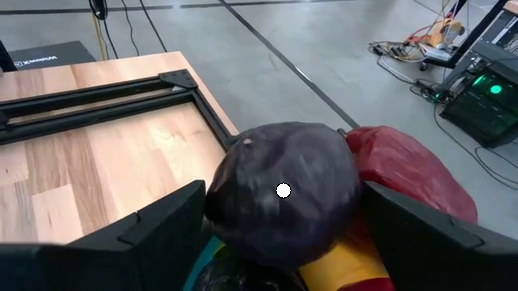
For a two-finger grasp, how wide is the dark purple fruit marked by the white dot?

About 53 mm

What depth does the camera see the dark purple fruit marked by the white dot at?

About 88 mm

